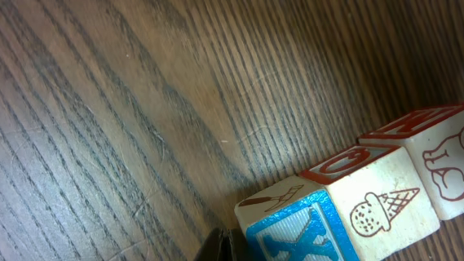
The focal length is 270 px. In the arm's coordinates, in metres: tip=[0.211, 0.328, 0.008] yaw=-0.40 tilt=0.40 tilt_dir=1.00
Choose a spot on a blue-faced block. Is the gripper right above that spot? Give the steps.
Blue-faced block: pixel (300, 244)
Going straight down, the gripper lands at: (221, 225)
Gap right in the image: about 0.022 m
Gap up in the image: about 0.006 m, ignoring height (the point only appears below the landing spot because of the viewpoint)
Image right, in the arm's axes = (cos(yaw), sin(yaw)) = (cos(-0.40), sin(-0.40)) = (0.921, -0.389)
Image up, in the arm's axes = (-sin(yaw), cos(yaw)) = (0.389, 0.921)
Move = gap right * image right + gap up * image up = 0.022 * (0.921, -0.389) + 0.006 * (0.389, 0.921) = (0.023, -0.003) m
Goal = tip + move = (0.211, 0.328) + (0.023, -0.003) = (0.234, 0.325) m
Distance to move = sqrt(0.023^2 + (-0.003)^2) = 0.023 m
Lined up (within 0.02 m)? 0.023 >= 0.02, so no
